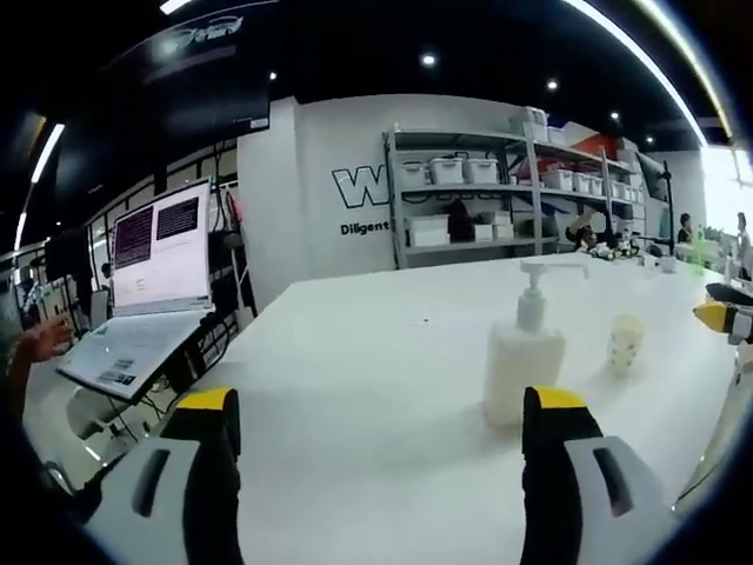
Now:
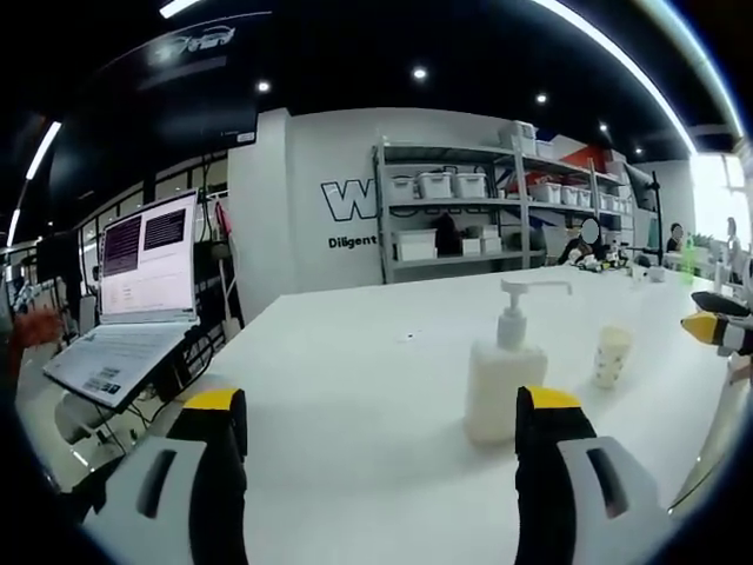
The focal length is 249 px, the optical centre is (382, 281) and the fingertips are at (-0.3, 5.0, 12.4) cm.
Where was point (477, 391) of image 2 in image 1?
[495, 374]
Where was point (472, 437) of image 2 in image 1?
[490, 421]
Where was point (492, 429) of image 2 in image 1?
[512, 412]
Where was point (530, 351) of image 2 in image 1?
[549, 333]
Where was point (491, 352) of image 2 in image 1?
[510, 334]
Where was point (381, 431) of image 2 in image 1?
[396, 416]
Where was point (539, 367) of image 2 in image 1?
[558, 349]
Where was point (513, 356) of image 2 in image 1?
[532, 338]
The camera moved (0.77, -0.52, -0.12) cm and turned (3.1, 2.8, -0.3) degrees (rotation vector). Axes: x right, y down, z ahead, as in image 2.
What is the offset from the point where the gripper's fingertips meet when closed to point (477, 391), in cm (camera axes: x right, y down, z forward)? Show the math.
Same point in image 1: (495, 374)
Lens distortion: too large to triangulate
Depth ~ 22.8 cm
Right of the camera ~ 9.9 cm
Down from the camera ~ 11.4 cm
From the fingertips = (right, down, depth) - fingertips = (9.9, 11.4, 22.8) - (-0.3, 5.0, 12.4) = (10.2, 6.4, 10.4) cm
Between the fingers? no
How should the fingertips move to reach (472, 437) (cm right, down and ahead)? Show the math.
Same point in image 1: (490, 421)
Lens distortion: too large to triangulate
Depth ~ 24.2 cm
Right of the camera ~ 10.9 cm
Down from the camera ~ 18.7 cm
From the fingertips = (right, down, depth) - fingertips = (10.9, 18.7, 24.2) - (-0.3, 5.0, 12.4) = (11.2, 13.7, 11.8) cm
Between the fingers? no
